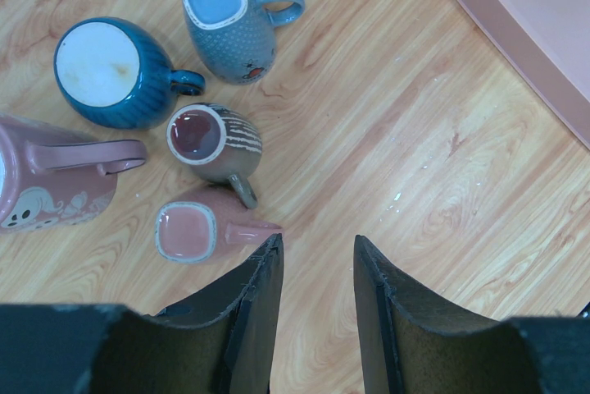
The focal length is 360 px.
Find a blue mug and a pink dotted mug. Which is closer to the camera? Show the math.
Blue mug: pixel (120, 84), depth ≈ 26.3 cm
Pink dotted mug: pixel (43, 170), depth ≈ 23.1 cm
Compare the depths: 23.1 < 26.3
Closer: pink dotted mug
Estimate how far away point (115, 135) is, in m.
0.326
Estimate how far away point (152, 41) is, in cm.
27.8
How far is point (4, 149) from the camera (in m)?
0.212
